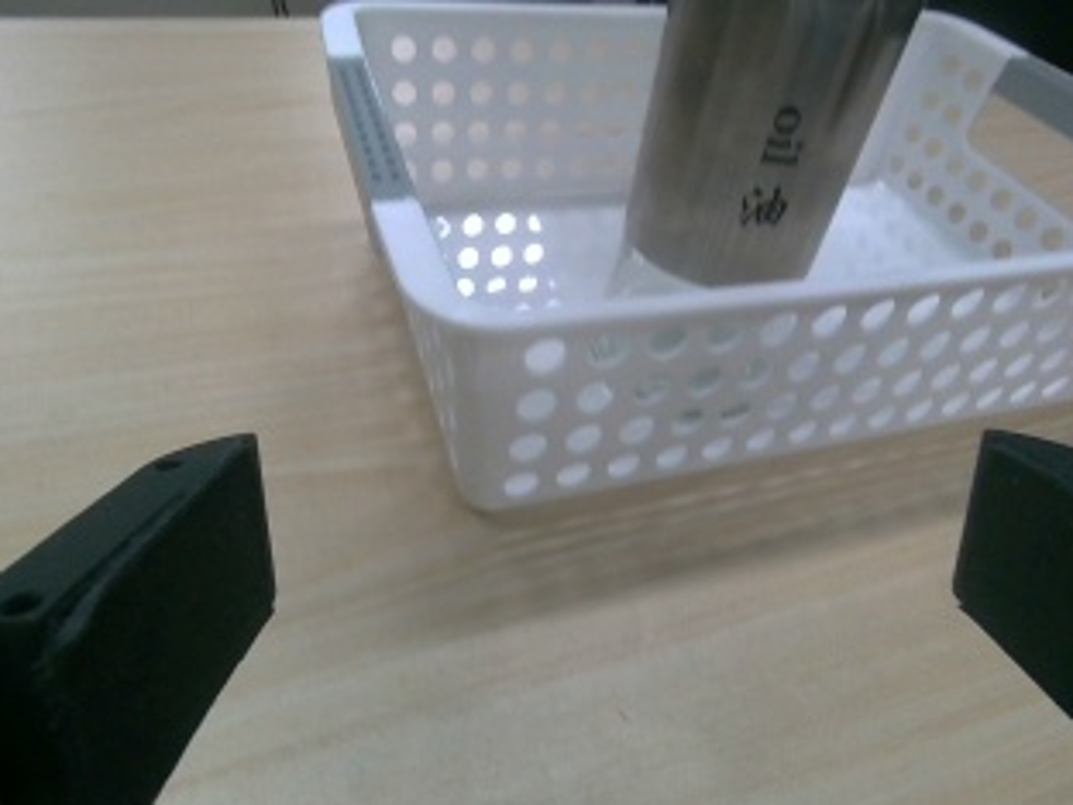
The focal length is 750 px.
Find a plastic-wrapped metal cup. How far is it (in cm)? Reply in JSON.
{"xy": [775, 67], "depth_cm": 15.8}
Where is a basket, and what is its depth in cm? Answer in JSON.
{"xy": [978, 304], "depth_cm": 18.5}
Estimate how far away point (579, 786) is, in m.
0.16
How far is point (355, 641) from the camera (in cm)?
17.3
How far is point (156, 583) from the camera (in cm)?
7.0
